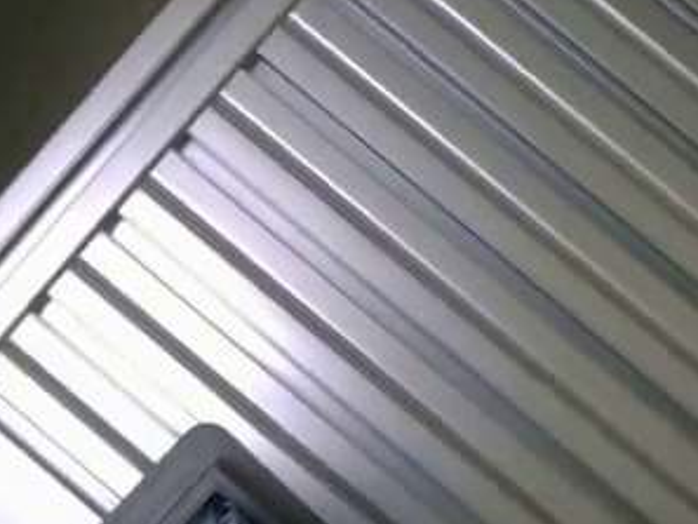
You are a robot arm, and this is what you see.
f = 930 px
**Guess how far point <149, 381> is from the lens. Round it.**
Point <149, 381> sits about 0.33 m away.

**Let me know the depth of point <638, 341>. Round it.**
It's 0.35 m away.

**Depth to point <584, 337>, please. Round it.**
Close to 0.35 m.

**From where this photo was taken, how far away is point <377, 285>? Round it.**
Point <377, 285> sits about 0.34 m away.

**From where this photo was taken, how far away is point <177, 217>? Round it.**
Depth: 0.34 m.

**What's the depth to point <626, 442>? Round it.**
It's roughly 0.35 m from the lens.

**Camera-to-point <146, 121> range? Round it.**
The camera is 0.34 m from point <146, 121>.

